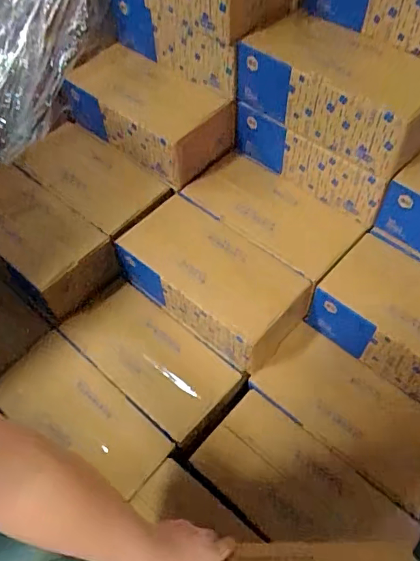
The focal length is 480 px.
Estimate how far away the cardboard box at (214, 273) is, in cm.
89.3
